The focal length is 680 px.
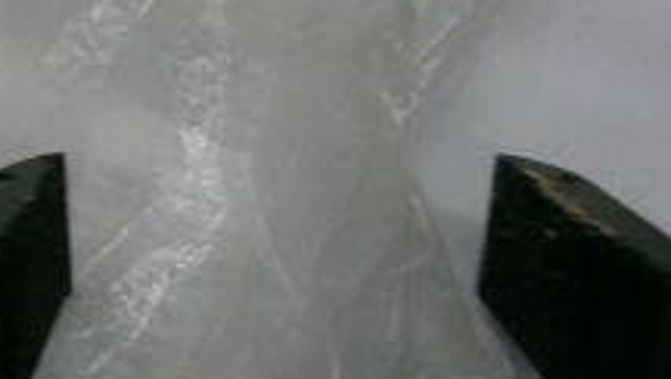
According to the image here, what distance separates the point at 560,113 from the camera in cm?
15.1

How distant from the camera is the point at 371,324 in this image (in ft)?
0.410

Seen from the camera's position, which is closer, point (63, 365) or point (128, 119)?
point (63, 365)

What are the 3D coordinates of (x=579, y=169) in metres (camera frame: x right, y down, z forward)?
(0.047, -0.004, 0.145)

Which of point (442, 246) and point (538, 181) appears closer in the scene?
point (538, 181)

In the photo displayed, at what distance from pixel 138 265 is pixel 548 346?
2.73 inches

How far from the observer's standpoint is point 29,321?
0.279 feet

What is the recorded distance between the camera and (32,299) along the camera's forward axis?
8.6cm

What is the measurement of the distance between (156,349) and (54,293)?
0.082 ft

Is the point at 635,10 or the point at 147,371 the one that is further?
the point at 635,10

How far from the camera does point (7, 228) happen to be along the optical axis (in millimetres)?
77

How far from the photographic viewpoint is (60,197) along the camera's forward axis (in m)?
0.102

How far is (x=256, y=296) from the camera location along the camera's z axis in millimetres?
124

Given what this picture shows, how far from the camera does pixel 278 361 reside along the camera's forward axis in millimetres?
119

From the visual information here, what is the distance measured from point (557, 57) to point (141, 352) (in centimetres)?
10.7

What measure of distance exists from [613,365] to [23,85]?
4.61 inches

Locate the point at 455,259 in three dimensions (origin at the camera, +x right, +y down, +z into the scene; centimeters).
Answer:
(2.2, 1.3, 13.6)

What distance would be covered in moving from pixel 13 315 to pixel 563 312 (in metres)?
0.071

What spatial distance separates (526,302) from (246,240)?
2.00 inches

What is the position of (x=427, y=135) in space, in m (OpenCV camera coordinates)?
(0.019, -0.012, 0.147)

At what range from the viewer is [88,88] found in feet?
0.450
